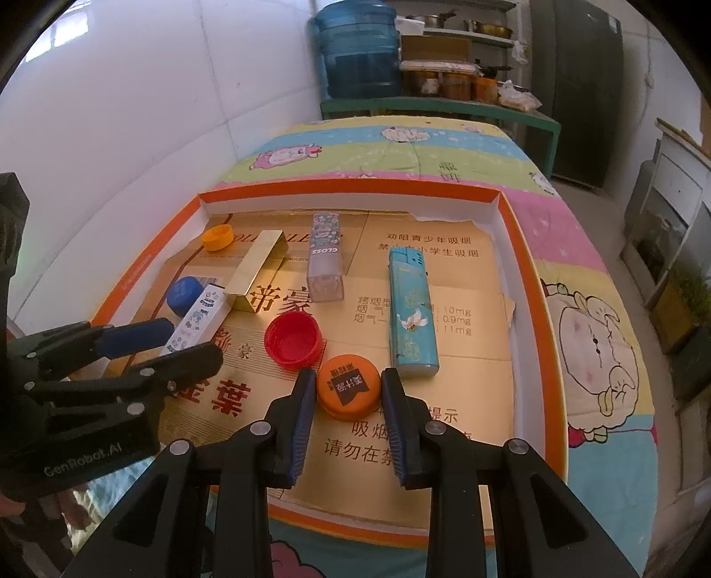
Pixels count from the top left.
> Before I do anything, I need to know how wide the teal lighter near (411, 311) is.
2.2 cm
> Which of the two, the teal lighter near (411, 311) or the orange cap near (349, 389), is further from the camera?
the teal lighter
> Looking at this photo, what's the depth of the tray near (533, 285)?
12.5 cm
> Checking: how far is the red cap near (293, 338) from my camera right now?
14.5 cm
